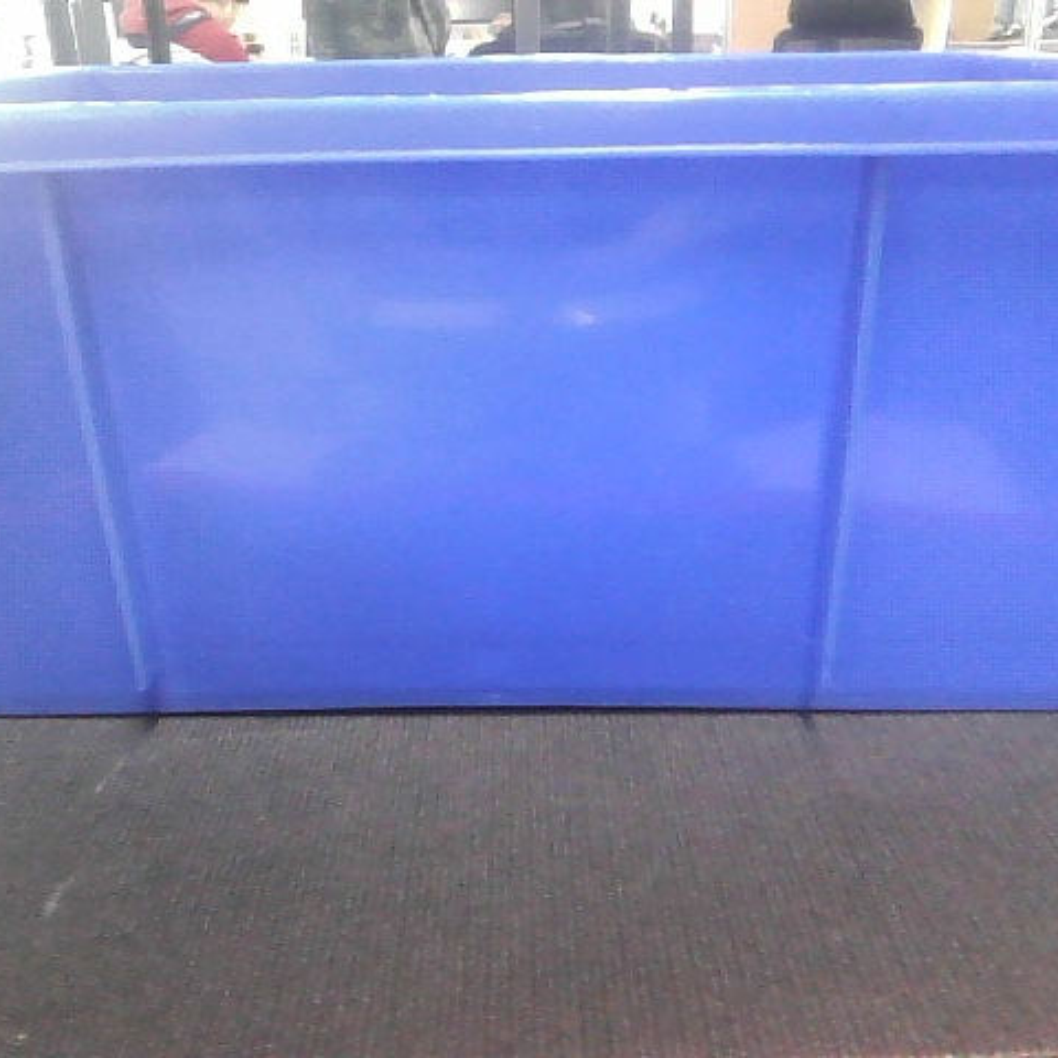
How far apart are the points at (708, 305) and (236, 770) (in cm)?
18.0
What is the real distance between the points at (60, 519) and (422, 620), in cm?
10.3
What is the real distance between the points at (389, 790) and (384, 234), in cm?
14.5
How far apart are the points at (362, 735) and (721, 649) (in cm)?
10.8
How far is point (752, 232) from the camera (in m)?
0.26
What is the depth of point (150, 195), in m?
0.26
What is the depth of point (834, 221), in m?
0.26
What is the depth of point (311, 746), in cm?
31.4
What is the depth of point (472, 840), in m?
0.28
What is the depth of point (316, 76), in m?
0.56
